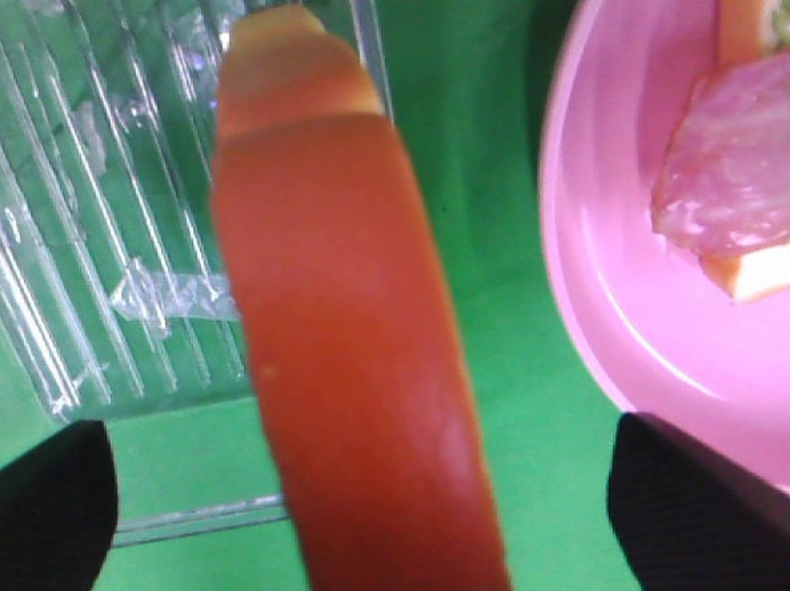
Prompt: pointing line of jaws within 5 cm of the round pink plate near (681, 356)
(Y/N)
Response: N

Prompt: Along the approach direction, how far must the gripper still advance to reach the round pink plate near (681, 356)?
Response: Approx. 0.075 m

